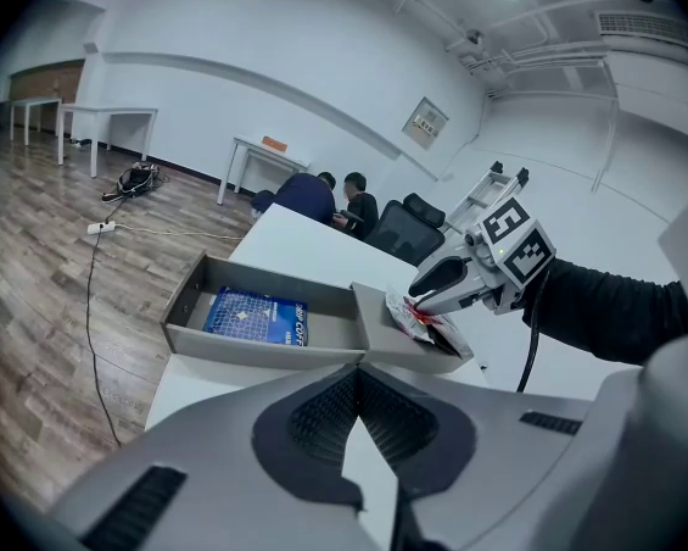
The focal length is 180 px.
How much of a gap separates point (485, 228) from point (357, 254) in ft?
1.288

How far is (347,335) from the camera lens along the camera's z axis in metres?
0.278

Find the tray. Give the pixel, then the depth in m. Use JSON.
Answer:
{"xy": [331, 319], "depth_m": 0.290}

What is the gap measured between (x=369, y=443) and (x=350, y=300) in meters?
0.196

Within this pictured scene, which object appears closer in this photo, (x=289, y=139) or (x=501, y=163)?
(x=501, y=163)

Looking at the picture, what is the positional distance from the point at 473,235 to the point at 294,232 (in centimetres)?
40.3

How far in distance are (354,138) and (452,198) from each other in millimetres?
1449

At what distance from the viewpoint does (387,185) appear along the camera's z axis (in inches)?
93.10

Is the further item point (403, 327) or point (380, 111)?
point (380, 111)

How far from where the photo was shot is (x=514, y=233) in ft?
0.478

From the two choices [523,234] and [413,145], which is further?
[413,145]

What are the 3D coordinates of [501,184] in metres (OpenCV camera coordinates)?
(1.643, -0.967, 1.435)

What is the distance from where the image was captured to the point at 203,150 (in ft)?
6.020

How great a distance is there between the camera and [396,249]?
4.367ft

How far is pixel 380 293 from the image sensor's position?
29.8cm

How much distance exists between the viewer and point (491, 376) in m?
1.132

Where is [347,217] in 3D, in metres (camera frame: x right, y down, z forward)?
(0.019, -0.328, 1.011)

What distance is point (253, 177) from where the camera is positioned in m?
2.165
